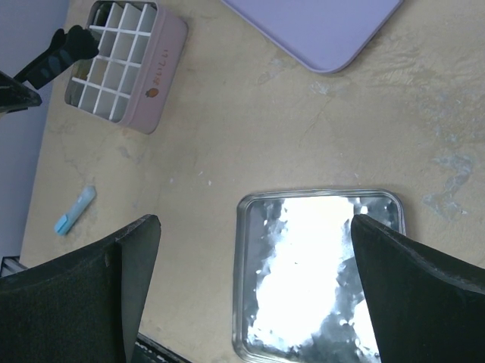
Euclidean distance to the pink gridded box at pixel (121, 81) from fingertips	16.6 inches.
